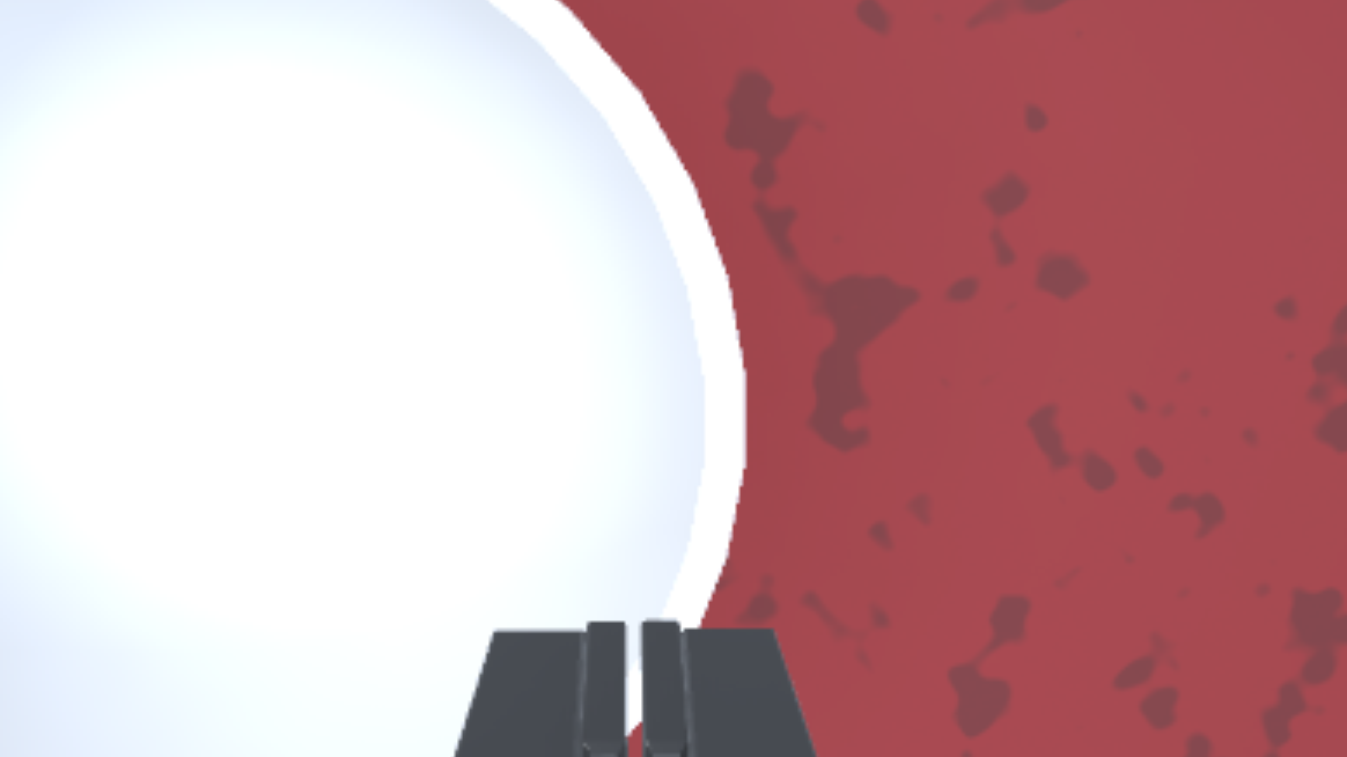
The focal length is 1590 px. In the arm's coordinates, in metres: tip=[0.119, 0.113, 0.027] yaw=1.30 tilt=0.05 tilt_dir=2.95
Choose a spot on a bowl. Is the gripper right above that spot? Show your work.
Bowl: pixel (161, 355)
Going straight down, the gripper lands at: (633, 505)
Error right in the picture ≈ -0.042 m
Error up in the picture ≈ 0.009 m
Picture right, in the arm's axes = (cos(yaw), sin(yaw)) = (cos(1.30), sin(1.30)) = (0.267, 0.964)
Picture up, in the arm's axes = (-sin(yaw), cos(yaw)) = (-0.964, 0.267)
Move = error right · picture right + error up · picture up = -0.042 · (0.267, 0.964) + 0.009 · (-0.964, 0.267) = (-0.020, -0.038) m
New position = tip + move = (0.119, 0.113) + (-0.020, -0.038) = (0.099, 0.075) m
Distance to move = √((-0.020)² + (-0.038)²) = 0.043 m
Lined up (within 0.02 m)? 0.043 ≥ 0.02, so no
